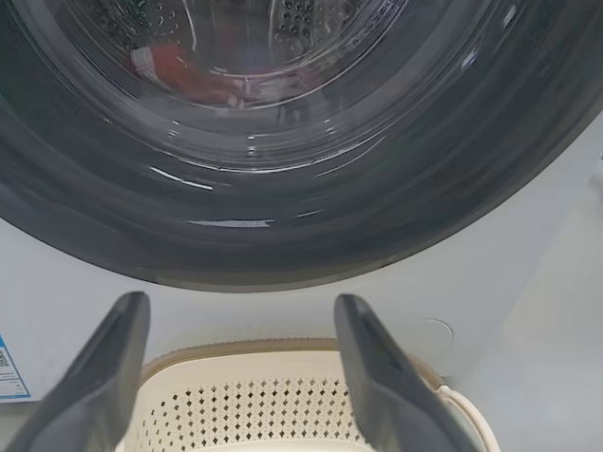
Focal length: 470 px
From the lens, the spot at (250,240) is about 317 mm away.
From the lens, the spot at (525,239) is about 428 mm away.
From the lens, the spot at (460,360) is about 525 mm away.
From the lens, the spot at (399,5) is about 335 mm away.
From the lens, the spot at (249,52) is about 360 mm away.
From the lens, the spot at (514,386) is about 588 mm away.
